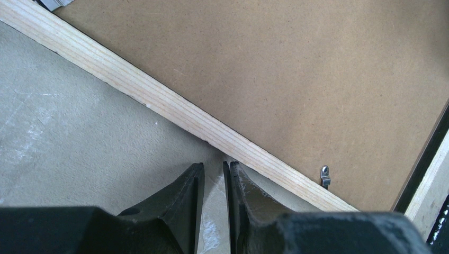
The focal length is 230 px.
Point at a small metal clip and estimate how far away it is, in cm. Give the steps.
Location: (324, 177)
Edge pixels: (324, 166), (327, 189)
Size in the image = √((327 − 324)² + (189 − 166)²) = 23 px
Real size ≈ 2.0 cm
Depth = focal length × real size / size in the image = 230 × 2.0 / 23 = 20.0 cm
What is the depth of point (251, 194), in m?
0.090
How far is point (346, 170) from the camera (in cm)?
18.8
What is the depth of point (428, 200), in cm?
24.2
